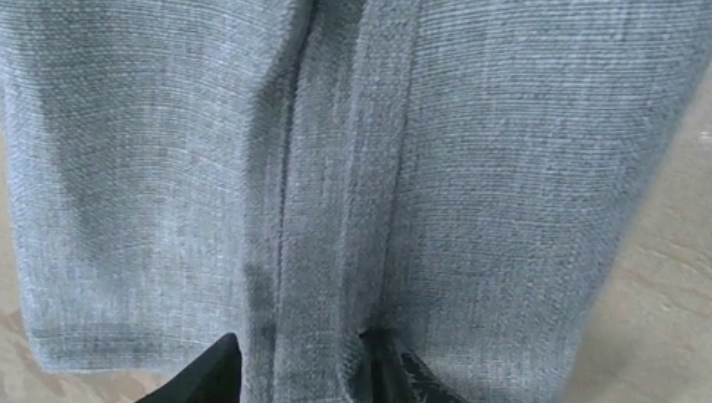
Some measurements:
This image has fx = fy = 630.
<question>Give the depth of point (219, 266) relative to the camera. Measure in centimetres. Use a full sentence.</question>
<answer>The distance between the lens and point (219, 266) is 18.5 centimetres.</answer>
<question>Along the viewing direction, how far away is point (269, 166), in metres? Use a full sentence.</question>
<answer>The distance from the camera to point (269, 166) is 0.162 metres.</answer>
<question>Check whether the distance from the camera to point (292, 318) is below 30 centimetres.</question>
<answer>Yes.</answer>
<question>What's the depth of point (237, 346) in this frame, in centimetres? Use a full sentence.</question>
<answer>Point (237, 346) sits 13.1 centimetres from the camera.</answer>
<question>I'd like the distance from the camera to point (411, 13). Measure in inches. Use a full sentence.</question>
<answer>Point (411, 13) sits 5.3 inches from the camera.</answer>
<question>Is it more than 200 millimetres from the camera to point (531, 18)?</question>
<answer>No.</answer>
